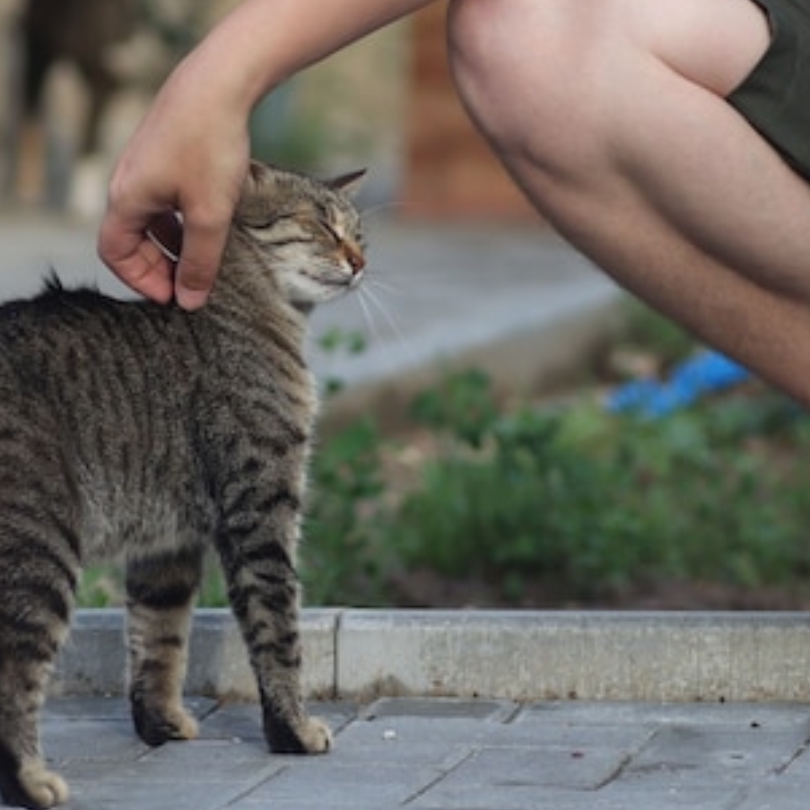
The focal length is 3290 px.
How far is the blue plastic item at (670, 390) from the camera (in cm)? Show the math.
Edge pixels: (615, 410), (733, 362)
True size ~ 32.2 cm
Size in pixels = sqrt((733 - 615)**2 + (410 - 362)**2) = 127 px
Depth = focal length * true size / size in pixels = 3290 * 32.2 / 127 = 834.2 cm
